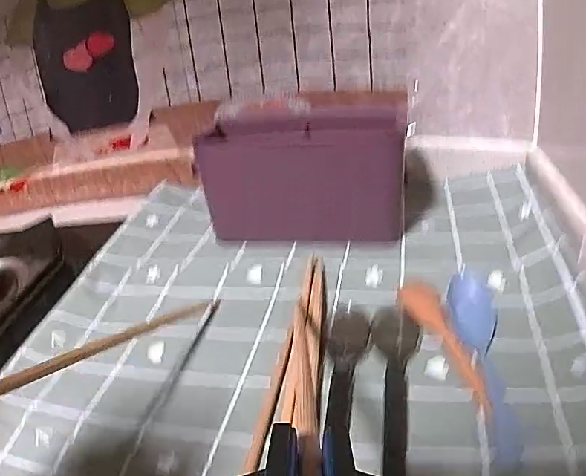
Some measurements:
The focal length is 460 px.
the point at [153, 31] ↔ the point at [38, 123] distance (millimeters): 235
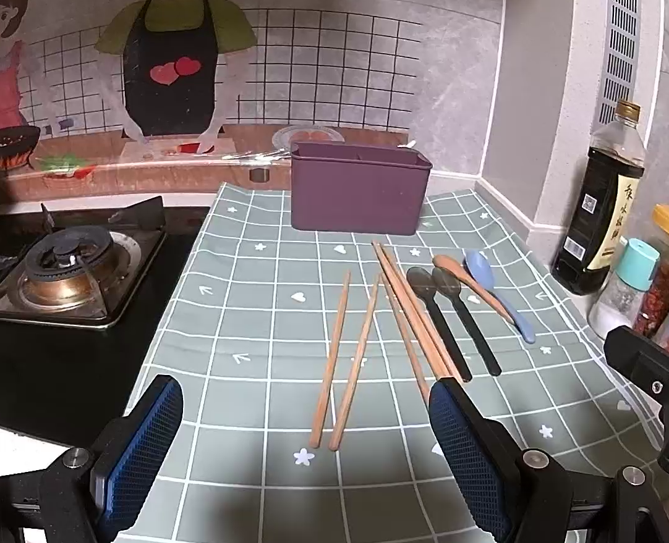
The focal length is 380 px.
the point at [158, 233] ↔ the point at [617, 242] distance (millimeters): 621
